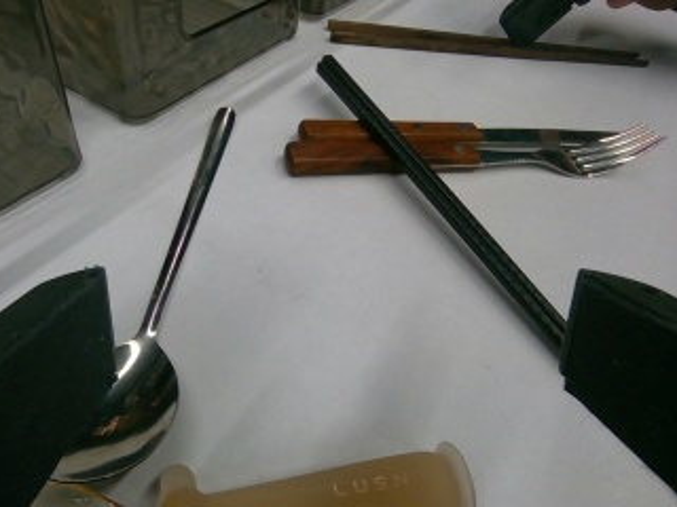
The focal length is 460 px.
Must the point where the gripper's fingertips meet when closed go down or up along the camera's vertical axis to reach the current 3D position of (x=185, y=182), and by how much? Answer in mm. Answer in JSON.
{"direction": "up", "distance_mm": 39}

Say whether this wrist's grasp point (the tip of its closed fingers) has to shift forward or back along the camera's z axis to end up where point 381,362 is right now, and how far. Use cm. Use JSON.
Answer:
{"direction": "forward", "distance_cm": 4.5}

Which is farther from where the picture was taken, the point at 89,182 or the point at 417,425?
the point at 89,182

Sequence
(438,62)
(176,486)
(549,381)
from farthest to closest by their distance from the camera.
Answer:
(438,62) > (549,381) > (176,486)

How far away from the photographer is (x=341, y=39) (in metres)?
0.313

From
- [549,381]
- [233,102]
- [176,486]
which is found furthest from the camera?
[233,102]

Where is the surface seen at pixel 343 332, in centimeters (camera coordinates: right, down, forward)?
(0.1, 2.8, 16.3)

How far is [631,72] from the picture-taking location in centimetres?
36.5

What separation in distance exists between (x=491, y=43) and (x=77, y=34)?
27.6 centimetres

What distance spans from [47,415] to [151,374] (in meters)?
0.068

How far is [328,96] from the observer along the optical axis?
0.870 ft

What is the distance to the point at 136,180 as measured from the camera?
7.53 inches

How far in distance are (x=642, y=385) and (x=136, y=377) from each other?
11.4 centimetres

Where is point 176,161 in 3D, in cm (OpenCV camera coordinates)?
(-7.4, -4.2, 20.4)

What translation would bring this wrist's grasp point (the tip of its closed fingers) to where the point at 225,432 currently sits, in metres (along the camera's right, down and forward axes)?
(-0.032, 0.045, 0.018)

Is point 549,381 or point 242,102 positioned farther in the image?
point 242,102

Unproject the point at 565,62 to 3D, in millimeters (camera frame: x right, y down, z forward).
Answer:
(169, -143, 358)

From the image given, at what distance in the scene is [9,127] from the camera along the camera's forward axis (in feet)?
0.496

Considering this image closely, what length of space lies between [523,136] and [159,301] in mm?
212

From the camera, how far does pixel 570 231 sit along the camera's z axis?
22.5 cm

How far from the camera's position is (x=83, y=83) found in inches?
8.35

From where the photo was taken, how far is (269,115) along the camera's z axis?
24.2cm

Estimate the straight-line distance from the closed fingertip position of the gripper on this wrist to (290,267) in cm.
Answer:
6.6

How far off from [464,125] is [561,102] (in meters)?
0.105

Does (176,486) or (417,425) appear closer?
(176,486)

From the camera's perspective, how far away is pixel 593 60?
0.363 m

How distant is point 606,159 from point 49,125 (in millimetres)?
271
